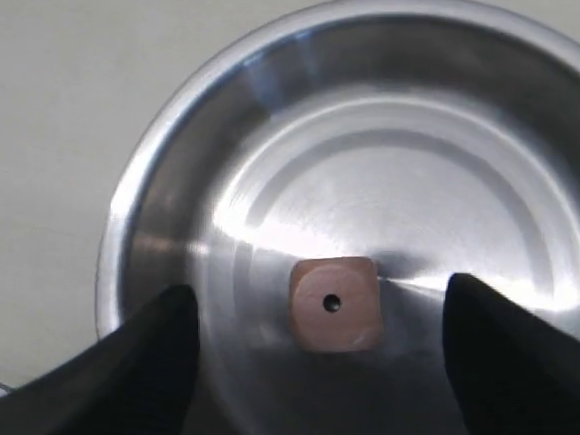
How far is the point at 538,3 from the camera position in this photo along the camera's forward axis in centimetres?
18.8

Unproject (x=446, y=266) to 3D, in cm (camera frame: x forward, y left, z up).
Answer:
(18.0, -5.7, -1.8)

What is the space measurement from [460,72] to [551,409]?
0.13 meters

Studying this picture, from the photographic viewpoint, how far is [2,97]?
0.720 ft

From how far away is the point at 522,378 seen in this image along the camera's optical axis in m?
0.08

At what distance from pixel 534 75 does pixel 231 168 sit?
10.8 centimetres

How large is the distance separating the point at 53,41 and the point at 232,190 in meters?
0.11

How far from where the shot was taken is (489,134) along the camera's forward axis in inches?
7.07

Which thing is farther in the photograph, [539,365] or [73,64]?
[73,64]

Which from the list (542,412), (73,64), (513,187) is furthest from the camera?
(73,64)

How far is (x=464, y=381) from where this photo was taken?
10.3 centimetres

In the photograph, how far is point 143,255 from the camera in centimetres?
16.3

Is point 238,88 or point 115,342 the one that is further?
point 238,88

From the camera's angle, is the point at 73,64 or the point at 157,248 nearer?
the point at 157,248

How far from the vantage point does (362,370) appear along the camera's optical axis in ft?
0.59

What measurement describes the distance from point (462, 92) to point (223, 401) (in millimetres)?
141

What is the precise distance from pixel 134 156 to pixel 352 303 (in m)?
0.08

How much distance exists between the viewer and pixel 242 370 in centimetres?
18.7

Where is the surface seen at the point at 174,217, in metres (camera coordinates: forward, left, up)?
(0.175, 0.041, 0.000)

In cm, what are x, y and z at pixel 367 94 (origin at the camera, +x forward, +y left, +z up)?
(18.6, -2.9, 4.6)

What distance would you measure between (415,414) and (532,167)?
0.10 meters

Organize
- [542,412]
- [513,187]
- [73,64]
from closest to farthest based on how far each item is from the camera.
[542,412], [513,187], [73,64]

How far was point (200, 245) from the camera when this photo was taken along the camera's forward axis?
7.42 inches
